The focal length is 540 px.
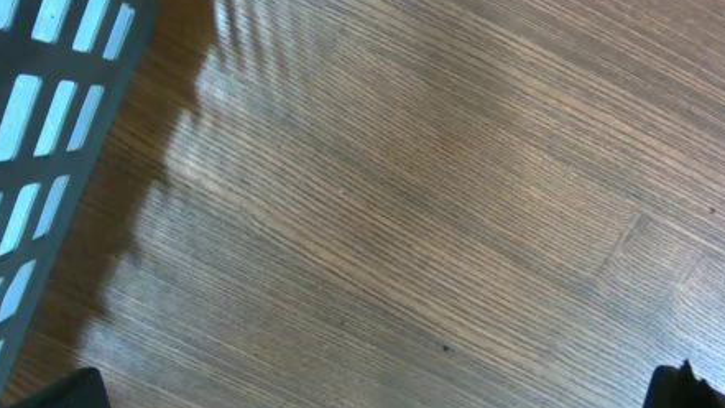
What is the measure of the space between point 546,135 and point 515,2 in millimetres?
62

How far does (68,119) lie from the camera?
7.33 inches

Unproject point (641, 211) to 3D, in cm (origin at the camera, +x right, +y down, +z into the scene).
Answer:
(13.3, 0.4, 24.9)

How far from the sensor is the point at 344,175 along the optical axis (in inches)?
9.89

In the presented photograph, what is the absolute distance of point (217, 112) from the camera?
9.82 inches

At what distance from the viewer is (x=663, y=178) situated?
0.247 metres

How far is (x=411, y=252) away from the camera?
25.4 cm

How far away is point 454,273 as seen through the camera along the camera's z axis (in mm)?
255

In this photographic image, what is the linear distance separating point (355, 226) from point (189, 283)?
0.085 meters

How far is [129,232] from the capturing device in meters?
0.257

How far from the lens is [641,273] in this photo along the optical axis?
0.828ft

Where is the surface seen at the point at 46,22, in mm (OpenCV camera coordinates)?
(-87, -50, 149)

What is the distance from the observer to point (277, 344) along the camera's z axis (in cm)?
26.1

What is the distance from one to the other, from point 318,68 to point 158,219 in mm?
104

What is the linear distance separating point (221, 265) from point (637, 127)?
0.207 m

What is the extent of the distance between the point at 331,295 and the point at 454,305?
60 millimetres

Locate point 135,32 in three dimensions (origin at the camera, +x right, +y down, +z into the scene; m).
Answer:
(-0.093, -0.070, 0.221)

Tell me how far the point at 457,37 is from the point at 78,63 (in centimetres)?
15.5
